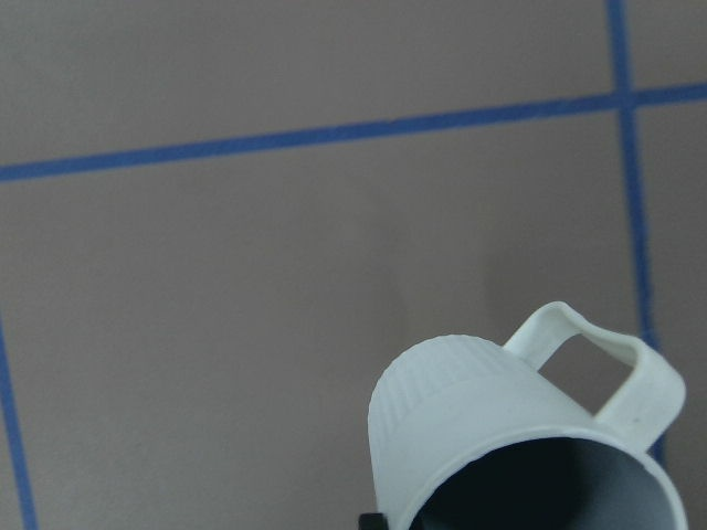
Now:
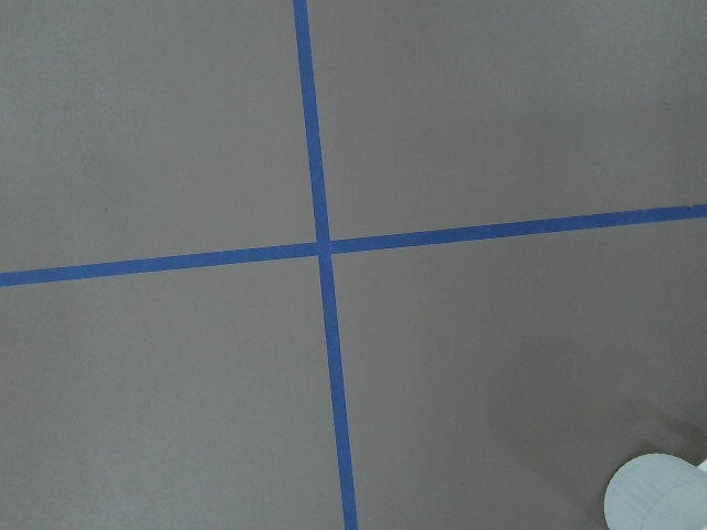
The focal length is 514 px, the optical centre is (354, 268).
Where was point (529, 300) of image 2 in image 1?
[207, 231]
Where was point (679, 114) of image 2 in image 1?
out of view
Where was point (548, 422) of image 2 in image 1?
[233, 374]
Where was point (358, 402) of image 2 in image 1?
[22, 350]
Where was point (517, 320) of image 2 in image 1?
[193, 255]
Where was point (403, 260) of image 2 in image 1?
[61, 184]
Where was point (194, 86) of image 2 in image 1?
out of view
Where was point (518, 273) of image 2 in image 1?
[193, 198]
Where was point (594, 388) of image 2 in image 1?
[285, 334]
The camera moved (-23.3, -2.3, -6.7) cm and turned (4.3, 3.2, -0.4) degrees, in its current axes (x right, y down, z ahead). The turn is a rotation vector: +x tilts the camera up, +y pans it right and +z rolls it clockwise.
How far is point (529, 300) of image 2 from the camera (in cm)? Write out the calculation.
Match in image 1: (207, 231)
Lens distortion: small
With the camera's turn undone = (207, 231) rotated by (-4.3, -3.2, 0.4) degrees = (176, 268)
Disparity in x = 176 - 529 = -353 px
Pixels from centre = 176 - 354 = -178 px
Depth = (focal length * move right - pixels from centre * move ahead) / disparity = (514 * (-23.3) - (-178) * (-6.7)) / (-353) = (-11976.2 - 1192.6) / (-353) = -13168.8 / (-353) = 37.3 cm
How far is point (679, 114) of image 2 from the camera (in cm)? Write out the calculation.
Match in image 1: out of view, so can't triangulate
Depth ≈ 36.9 cm
